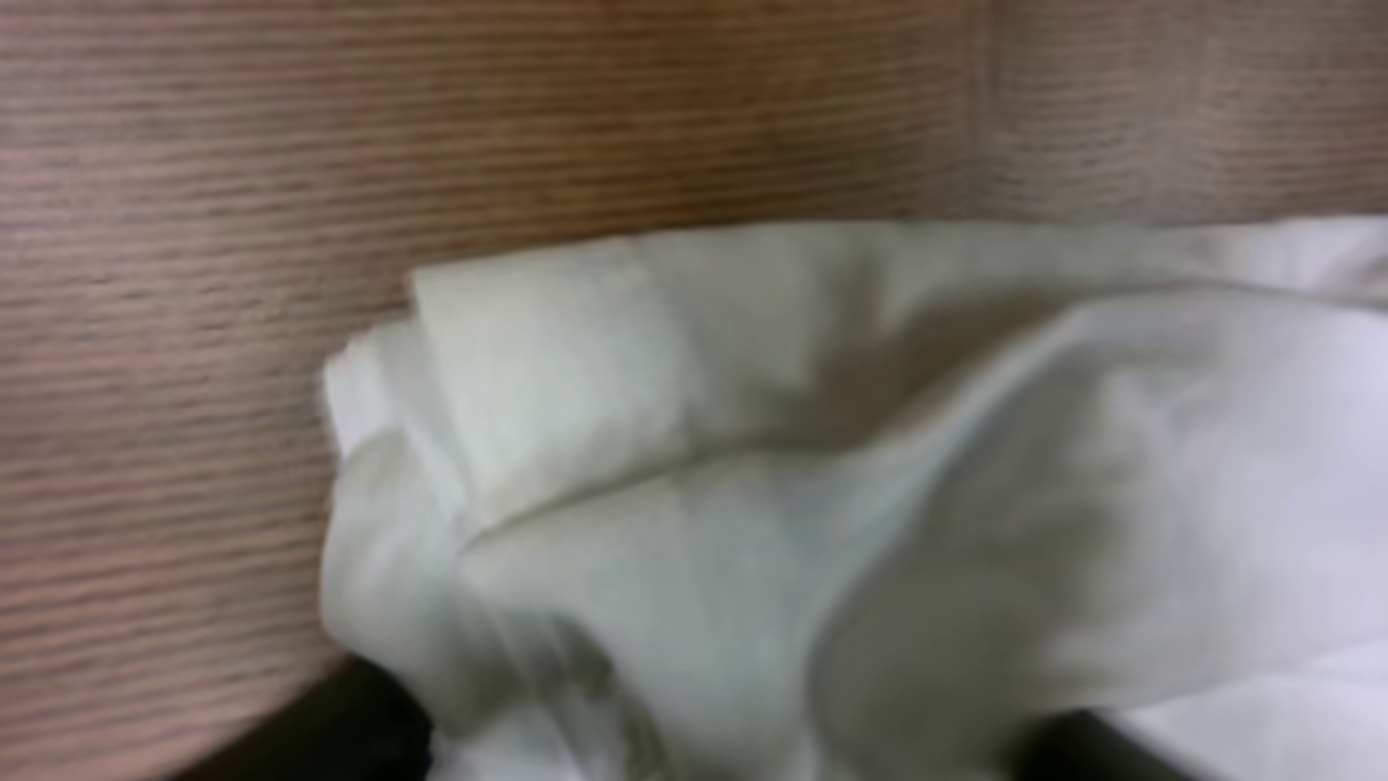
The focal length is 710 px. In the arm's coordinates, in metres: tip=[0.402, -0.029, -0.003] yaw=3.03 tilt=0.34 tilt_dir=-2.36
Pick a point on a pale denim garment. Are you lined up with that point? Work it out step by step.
Pale denim garment: pixel (820, 495)
Spot straight below the gripper: (688, 641)
Offset right in the picture: about 0.019 m
Offset up in the picture: about 0.019 m
Picture right, in the arm's axes = (cos(yaw), sin(yaw)) = (cos(3.03), sin(3.03)) = (-0.994, 0.111)
Picture up, in the arm's axes = (-sin(yaw), cos(yaw)) = (-0.111, -0.994)
Move = offset right * picture right + offset up * picture up = 0.019 * (-0.994, 0.111) + 0.019 * (-0.111, -0.994) = (-0.021, -0.017) m
New position = tip + move = (0.402, -0.029) + (-0.021, -0.017) = (0.381, -0.046) m
Length of the move = sqrt((-0.021)^2 + (-0.017)^2) = 0.027 m
Lined up (within 0.02 m)? 0.027 >= 0.02, so no
